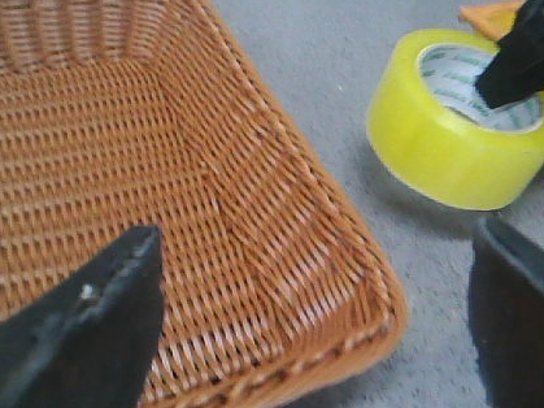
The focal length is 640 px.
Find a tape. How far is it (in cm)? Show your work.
Position in the image: (471, 155)
Endpoints: (387, 66), (532, 177)
Apparent span = √((532 - 387)² + (177 - 66)²) = 183 px
Real span ≈ 10.8 cm
Depth = focal length · real span / apparent span = 640 · 10.8 / 183 = 37.8 cm
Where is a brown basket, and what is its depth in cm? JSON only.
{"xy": [75, 109], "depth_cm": 40.9}
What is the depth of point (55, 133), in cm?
39.0
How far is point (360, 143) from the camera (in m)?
0.464
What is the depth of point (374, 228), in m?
0.397
